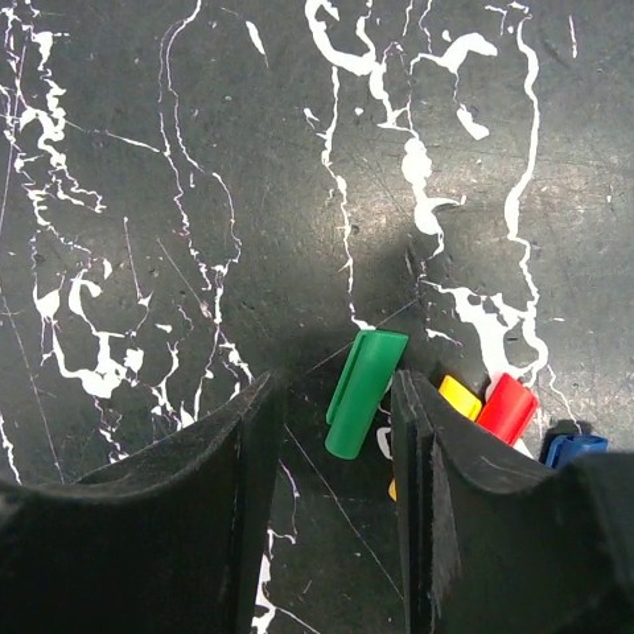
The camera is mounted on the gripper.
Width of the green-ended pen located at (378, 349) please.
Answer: 1.4 cm
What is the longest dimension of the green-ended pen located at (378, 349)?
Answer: 4.1 cm
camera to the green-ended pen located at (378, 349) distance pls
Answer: 15.3 cm
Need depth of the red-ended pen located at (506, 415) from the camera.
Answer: 15.1 cm
